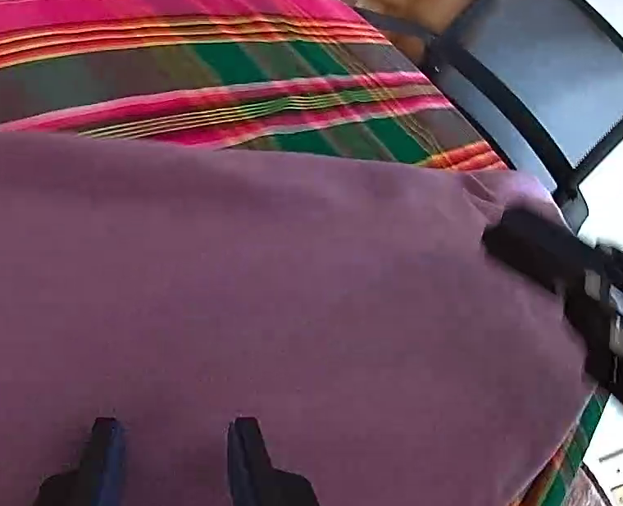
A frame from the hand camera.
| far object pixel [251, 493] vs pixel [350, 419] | pixel [350, 419] |
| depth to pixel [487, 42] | 1012 millimeters |
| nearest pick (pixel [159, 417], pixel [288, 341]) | pixel [159, 417] |
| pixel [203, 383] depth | 132 millimeters |
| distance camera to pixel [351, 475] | 138 millimeters |
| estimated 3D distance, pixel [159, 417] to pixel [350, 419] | 60 millimeters |
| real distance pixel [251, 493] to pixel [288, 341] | 68 millimeters |
